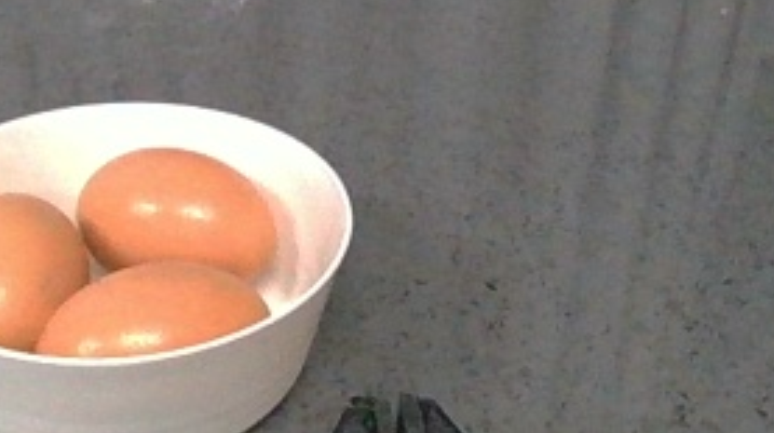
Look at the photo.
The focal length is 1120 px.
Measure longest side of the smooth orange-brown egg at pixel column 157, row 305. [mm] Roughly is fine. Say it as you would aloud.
Fifty-one millimetres
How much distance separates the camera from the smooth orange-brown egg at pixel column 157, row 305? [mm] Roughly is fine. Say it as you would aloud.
Two hundred fifty-four millimetres
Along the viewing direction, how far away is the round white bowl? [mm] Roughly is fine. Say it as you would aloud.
Two hundred forty-five millimetres
